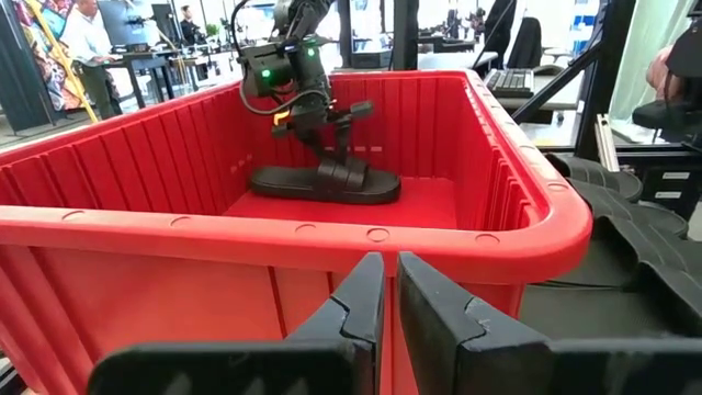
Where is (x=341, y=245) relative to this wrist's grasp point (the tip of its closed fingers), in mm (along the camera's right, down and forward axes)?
(-15, -2, 31)

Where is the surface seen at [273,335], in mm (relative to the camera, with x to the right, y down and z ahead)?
(-43, 72, 191)

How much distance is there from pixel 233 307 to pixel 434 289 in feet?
0.465

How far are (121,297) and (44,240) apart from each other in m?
0.051

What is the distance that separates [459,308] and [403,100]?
0.583 m

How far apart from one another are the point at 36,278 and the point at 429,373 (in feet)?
0.813

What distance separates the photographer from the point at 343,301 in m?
0.072

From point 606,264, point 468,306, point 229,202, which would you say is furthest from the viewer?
point 229,202

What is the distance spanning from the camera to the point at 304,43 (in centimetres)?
53.4

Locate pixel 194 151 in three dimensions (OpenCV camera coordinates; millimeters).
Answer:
(-238, -74, 528)

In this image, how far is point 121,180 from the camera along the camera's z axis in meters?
0.401

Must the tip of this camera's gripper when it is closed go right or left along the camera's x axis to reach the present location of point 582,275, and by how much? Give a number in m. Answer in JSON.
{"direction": "right", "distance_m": 0.242}

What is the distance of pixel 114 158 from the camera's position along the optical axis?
1.295 ft

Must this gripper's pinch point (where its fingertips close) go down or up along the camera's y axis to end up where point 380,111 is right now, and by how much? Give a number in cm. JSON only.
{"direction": "up", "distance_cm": 18.0}

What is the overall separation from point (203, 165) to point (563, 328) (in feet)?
1.681

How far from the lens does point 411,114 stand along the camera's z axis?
62.0 centimetres

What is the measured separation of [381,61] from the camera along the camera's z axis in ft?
4.088

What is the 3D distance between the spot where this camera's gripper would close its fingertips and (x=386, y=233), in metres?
0.036

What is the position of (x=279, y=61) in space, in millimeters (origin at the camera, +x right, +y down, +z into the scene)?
(-113, -211, 535)

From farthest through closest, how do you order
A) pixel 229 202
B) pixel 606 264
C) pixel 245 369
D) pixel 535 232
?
pixel 229 202 → pixel 606 264 → pixel 535 232 → pixel 245 369

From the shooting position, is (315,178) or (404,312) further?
(315,178)

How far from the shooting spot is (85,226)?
6.58 inches

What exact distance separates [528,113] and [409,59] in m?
0.266

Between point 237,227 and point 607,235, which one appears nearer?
point 237,227

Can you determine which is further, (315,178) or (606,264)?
(315,178)

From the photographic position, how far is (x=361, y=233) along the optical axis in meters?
0.146

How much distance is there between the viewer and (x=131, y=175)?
0.415 meters
